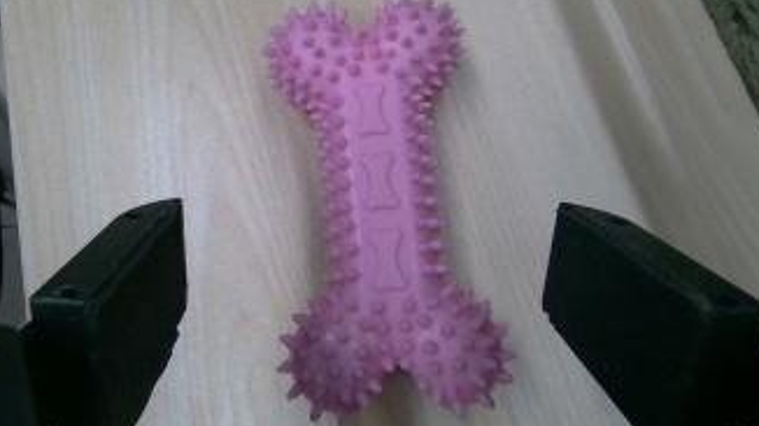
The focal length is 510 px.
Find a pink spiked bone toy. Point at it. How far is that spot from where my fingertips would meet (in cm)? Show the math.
Where the fingertips would meet: at (355, 229), depth: about 11.2 cm
Pink spiked bone toy: at (394, 320), depth: about 12.3 cm
Forward = object depth - fingertip depth = 12.3 - 11.2 = 1.1 cm
Right of the fingertips: about 1.0 cm
Down from the fingertips: about 2.3 cm
Distance = sqrt(forward^2 + right^2 + down^2) = sqrt(1.1^2 + 1.0^2 + 2.3^2) = 2.7 cm
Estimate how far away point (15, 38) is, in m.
0.189
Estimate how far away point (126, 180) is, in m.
0.170
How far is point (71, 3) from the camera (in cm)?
19.0
